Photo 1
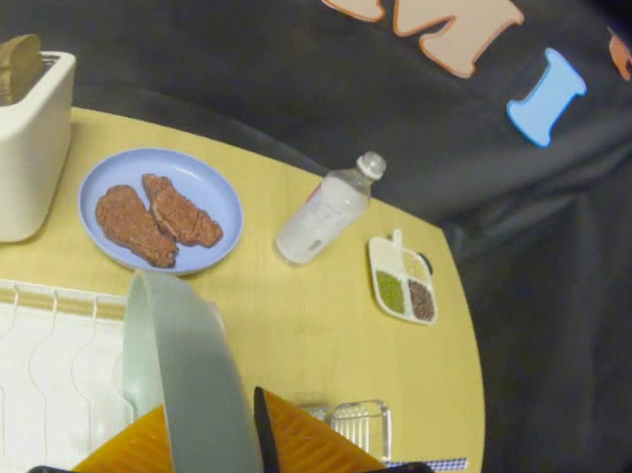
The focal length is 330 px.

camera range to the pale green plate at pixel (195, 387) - 0.082 meters
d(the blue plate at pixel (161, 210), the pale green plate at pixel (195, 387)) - 0.333 meters
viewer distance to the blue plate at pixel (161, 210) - 0.365 meters
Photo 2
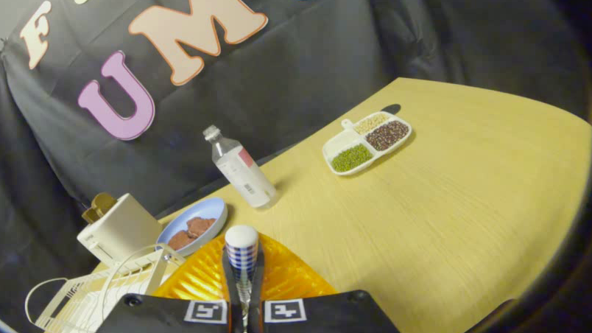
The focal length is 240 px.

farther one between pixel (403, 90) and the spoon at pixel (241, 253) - pixel (403, 90)
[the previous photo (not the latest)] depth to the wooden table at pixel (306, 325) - 0.401 meters
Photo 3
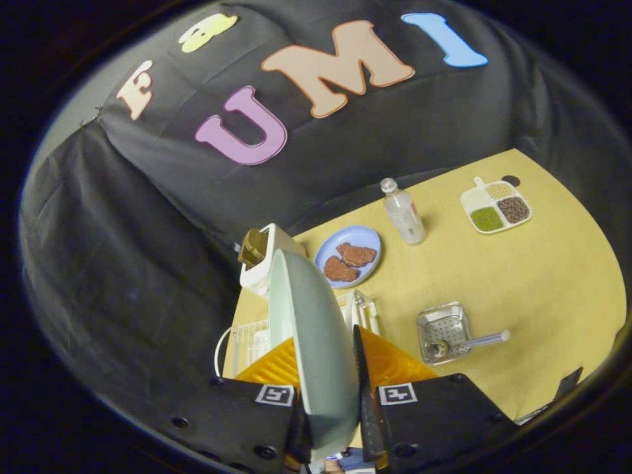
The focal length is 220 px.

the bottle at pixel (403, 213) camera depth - 0.407 meters
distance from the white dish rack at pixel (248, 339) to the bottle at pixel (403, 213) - 0.611 meters
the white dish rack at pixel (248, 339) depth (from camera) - 0.595 meters
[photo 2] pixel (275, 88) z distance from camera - 0.671 meters
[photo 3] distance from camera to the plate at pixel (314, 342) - 0.082 meters
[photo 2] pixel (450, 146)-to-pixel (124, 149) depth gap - 0.406 meters
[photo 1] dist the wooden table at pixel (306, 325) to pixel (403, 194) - 0.507 meters
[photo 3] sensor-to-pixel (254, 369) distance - 0.083 meters
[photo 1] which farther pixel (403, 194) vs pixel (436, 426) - pixel (403, 194)
